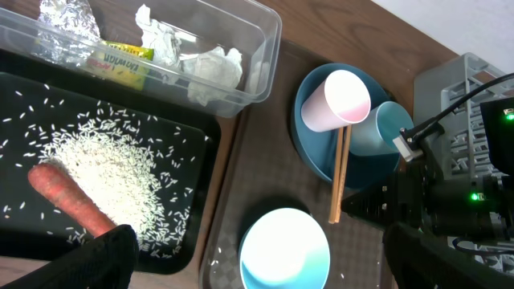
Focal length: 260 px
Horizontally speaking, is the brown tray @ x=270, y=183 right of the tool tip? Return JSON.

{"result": true}

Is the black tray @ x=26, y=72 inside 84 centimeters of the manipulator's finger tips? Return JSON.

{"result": true}

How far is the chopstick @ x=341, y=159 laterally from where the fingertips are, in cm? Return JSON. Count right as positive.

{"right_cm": 12.0}

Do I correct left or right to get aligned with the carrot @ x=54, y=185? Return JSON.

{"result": "left"}

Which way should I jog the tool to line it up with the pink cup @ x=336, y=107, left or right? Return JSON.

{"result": "right"}

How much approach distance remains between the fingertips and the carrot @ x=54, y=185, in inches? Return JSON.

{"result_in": 5.7}

